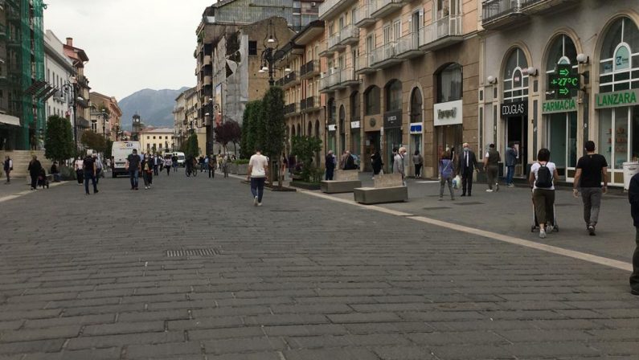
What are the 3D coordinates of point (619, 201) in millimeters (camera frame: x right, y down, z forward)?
(8091, 575, 17234)

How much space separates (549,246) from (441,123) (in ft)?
70.8

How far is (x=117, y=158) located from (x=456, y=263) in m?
41.8

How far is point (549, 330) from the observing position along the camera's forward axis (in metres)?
5.00

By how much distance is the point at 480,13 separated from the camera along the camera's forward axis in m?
27.2

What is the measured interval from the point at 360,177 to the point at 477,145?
9.45 meters

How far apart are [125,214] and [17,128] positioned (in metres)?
43.6

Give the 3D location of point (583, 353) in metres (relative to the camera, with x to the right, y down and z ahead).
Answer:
(1.83, 1.20, 4.43)

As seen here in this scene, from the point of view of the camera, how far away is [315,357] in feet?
14.0

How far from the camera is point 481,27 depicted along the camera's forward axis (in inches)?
1072

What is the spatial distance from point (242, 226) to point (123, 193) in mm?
13953

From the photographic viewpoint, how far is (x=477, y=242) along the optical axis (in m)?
10.5

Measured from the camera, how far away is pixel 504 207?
1644cm

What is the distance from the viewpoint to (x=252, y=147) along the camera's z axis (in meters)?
42.7

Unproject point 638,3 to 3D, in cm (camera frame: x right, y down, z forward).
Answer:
(943, -521, 1888)

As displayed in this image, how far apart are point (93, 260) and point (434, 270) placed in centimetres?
440

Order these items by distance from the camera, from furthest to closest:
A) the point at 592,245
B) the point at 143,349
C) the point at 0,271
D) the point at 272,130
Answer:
the point at 272,130 → the point at 592,245 → the point at 0,271 → the point at 143,349

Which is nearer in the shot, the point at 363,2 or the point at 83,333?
the point at 83,333

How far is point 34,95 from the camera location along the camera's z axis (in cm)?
5612

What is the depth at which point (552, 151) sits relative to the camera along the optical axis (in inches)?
934

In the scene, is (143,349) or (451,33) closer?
(143,349)

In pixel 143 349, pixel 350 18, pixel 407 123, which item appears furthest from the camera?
pixel 350 18

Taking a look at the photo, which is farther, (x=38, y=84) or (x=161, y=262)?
(x=38, y=84)
